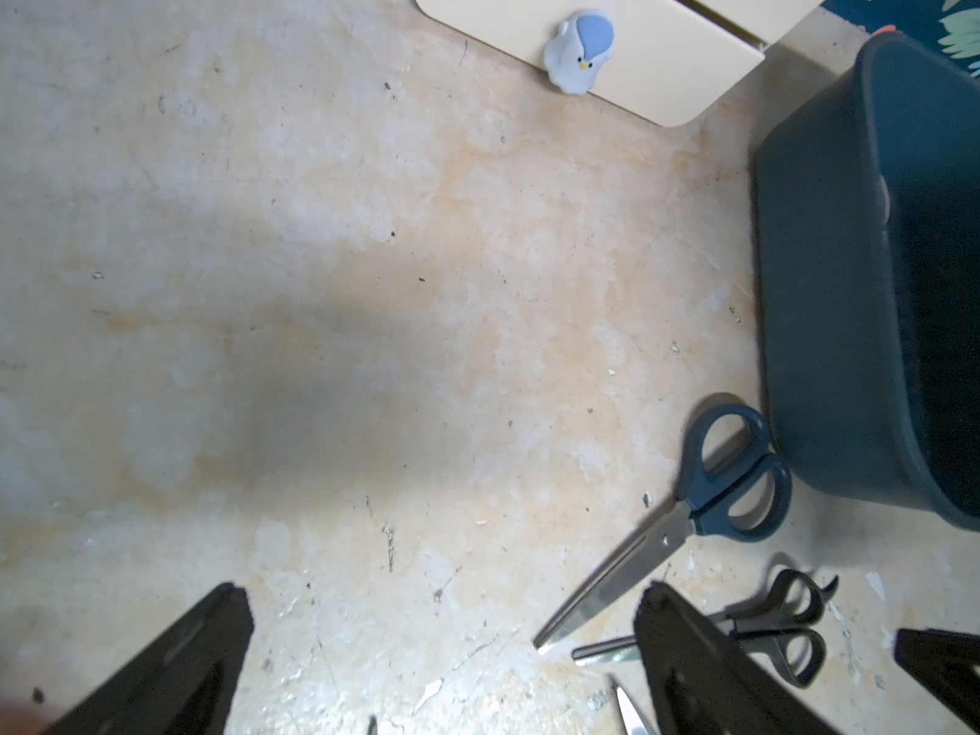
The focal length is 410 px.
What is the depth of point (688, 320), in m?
0.23
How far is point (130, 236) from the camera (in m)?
0.15
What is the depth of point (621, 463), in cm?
20.3
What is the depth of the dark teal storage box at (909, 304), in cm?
20.2
